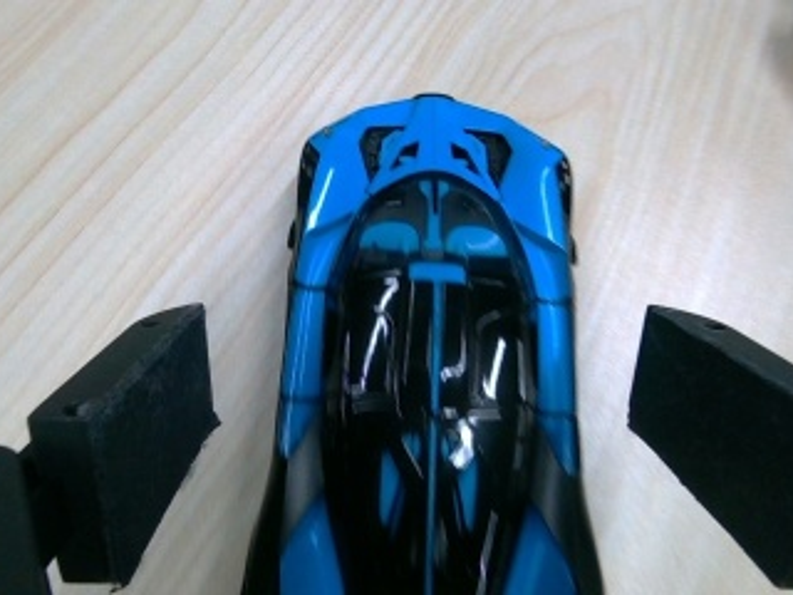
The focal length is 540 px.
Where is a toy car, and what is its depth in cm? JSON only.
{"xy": [422, 497], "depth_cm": 10.0}
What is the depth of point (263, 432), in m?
0.13
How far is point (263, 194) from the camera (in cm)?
15.7
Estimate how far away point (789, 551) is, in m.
0.07
